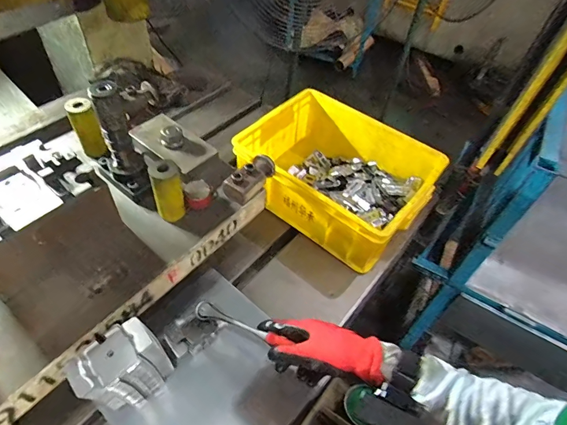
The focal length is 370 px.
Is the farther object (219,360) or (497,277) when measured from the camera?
(497,277)

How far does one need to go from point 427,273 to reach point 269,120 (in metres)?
0.647

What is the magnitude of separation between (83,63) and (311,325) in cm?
88.1

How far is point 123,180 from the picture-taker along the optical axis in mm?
584

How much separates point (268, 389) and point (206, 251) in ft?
0.748

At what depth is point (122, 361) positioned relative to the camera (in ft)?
1.364

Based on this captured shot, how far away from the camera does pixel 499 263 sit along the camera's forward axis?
42.25 inches

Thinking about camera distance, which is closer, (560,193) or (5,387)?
(5,387)

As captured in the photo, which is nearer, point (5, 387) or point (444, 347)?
point (5, 387)

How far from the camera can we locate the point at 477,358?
4.884 feet

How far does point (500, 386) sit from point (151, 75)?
3.273 feet

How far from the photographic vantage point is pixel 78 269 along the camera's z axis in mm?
489

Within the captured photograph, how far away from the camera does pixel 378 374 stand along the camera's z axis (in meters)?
0.430

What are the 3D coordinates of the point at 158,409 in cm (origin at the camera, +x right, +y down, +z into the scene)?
(-17.8, 28.0, 52.2)

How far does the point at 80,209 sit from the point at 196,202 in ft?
0.536

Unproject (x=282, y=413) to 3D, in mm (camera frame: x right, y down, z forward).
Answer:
(-2, 293, 545)

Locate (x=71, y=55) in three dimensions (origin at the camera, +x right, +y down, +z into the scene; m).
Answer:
(-0.552, -0.409, 0.944)

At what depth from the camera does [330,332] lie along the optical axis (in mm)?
472

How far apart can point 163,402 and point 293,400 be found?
189mm

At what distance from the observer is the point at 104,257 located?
0.498 m

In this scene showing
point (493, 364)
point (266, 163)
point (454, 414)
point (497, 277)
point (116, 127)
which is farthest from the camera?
point (493, 364)

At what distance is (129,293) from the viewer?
487mm

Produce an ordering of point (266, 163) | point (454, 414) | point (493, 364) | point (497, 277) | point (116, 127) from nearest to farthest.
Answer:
point (454, 414), point (116, 127), point (266, 163), point (497, 277), point (493, 364)
